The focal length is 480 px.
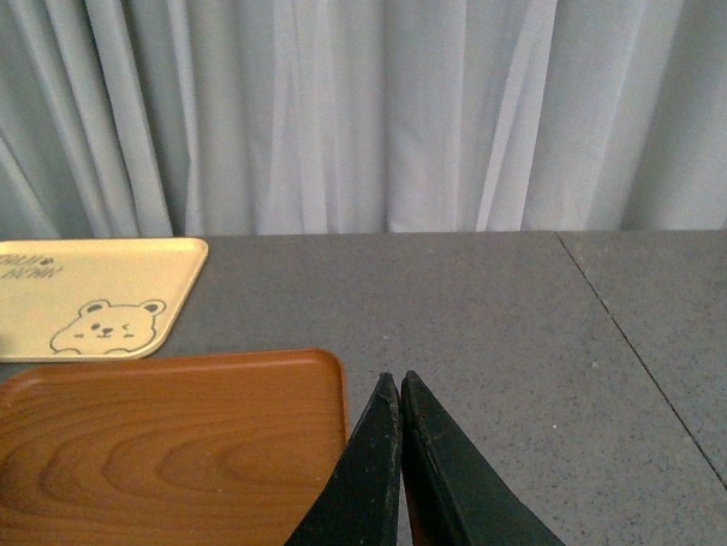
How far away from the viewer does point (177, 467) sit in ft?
1.18

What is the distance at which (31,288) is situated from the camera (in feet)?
1.86

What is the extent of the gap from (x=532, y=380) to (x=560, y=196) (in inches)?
11.95

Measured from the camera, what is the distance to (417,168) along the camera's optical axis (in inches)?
23.85

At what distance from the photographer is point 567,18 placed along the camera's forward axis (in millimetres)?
513

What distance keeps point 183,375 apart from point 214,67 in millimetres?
357

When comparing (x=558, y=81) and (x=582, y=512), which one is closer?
(x=582, y=512)

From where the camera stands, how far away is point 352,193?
0.66 m

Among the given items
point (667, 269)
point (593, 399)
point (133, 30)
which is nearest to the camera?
point (593, 399)

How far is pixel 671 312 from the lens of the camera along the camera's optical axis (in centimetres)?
51.9

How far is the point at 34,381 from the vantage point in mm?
437

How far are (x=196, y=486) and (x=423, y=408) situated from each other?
32.3 centimetres

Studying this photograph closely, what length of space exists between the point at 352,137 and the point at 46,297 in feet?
1.36

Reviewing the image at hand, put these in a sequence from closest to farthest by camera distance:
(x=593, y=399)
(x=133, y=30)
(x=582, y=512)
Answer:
(x=582, y=512)
(x=593, y=399)
(x=133, y=30)

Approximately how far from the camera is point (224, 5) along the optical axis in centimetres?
52.4

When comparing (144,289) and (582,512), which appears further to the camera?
(144,289)

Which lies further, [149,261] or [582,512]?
[149,261]

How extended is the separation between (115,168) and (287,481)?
47.3cm

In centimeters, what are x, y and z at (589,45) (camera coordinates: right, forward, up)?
(24.8, 52.4, 25.0)

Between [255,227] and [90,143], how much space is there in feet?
0.75

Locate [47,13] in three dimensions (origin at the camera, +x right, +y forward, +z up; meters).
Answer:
(-0.342, 0.515, 0.280)

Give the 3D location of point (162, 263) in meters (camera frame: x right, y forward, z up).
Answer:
(-0.256, 0.608, 0.011)

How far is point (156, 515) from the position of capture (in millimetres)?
329
